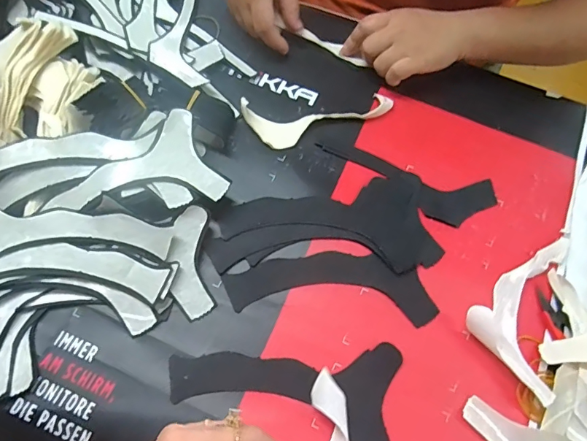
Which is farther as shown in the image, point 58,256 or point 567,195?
point 567,195

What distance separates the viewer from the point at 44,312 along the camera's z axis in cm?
37.5

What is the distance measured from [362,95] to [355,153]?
0.257ft

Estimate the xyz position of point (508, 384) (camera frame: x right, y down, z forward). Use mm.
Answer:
(182, 138, 378)

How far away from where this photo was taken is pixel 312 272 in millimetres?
406

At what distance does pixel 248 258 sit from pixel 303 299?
0.063m

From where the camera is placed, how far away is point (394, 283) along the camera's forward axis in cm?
40.4

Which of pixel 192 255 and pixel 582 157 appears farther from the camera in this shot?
pixel 582 157

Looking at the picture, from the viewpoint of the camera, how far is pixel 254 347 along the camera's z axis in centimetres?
37.6

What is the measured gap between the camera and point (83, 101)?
397mm

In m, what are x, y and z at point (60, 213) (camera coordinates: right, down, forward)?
(-0.197, -0.006, 0.379)

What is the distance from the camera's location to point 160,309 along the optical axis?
37.8 cm

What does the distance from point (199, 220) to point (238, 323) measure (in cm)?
9.5

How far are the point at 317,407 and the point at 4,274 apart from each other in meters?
0.274

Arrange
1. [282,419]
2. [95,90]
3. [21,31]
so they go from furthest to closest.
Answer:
[21,31]
[95,90]
[282,419]

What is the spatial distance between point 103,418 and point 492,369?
320mm

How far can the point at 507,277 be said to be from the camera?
0.414m

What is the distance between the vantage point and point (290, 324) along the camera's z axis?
38.6 cm

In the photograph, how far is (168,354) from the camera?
0.368 meters

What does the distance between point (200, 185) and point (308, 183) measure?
4.20 inches

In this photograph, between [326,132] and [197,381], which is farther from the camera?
[326,132]

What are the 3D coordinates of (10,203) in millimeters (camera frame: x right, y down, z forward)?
(-244, -15, 385)

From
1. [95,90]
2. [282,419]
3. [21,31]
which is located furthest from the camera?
[21,31]
